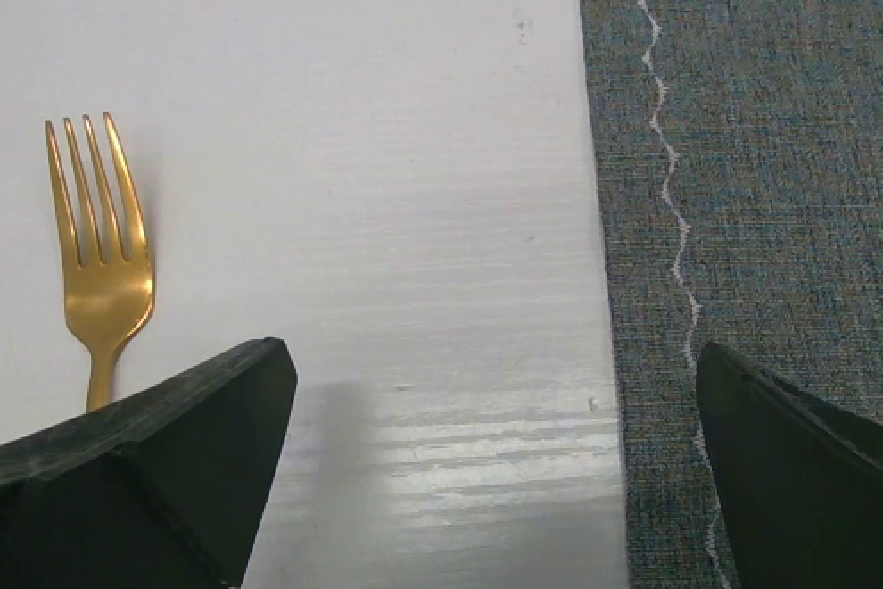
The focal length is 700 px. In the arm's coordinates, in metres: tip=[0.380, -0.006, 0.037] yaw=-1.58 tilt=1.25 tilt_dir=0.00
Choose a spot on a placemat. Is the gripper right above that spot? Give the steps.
Placemat: pixel (832, 24)
Spot straight below the gripper: (499, 384)
Gap right in the picture ≈ 0.101 m
Gap up in the picture ≈ 0.112 m
Picture right, in the arm's axes = (cos(yaw), sin(yaw)) = (cos(-1.58), sin(-1.58)) = (-0.009, -1.000)
Picture up, in the arm's axes = (-sin(yaw), cos(yaw)) = (1.000, -0.009)
Move = gap right × picture right + gap up × picture up = 0.101 × (-0.009, -1.000) + 0.112 × (1.000, -0.009) = (0.111, -0.102) m
Goal = tip + move = (0.380, -0.006) + (0.111, -0.102) = (0.491, -0.108) m
Length of the move = √(0.111² + (-0.102)²) = 0.151 m
Lined up (within 0.02 m)? 0.151 ≥ 0.02, so no
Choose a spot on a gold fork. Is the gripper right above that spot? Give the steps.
Gold fork: pixel (106, 268)
Spot straight below the gripper: (499, 384)
Gap right in the picture ≈ -0.107 m
Gap up in the picture ≈ 0.030 m
Picture right, in the arm's axes = (cos(yaw), sin(yaw)) = (cos(-1.58), sin(-1.58)) = (-0.009, -1.000)
Picture up, in the arm's axes = (-sin(yaw), cos(yaw)) = (1.000, -0.009)
Move = gap right × picture right + gap up × picture up = -0.107 × (-0.009, -1.000) + 0.030 × (1.000, -0.009) = (0.031, 0.107) m
Goal = tip + move = (0.380, -0.006) + (0.031, 0.107) = (0.411, 0.101) m
Length of the move = √(0.031² + 0.107²) = 0.111 m
Lined up (within 0.02 m)? 0.111 ≥ 0.02, so no
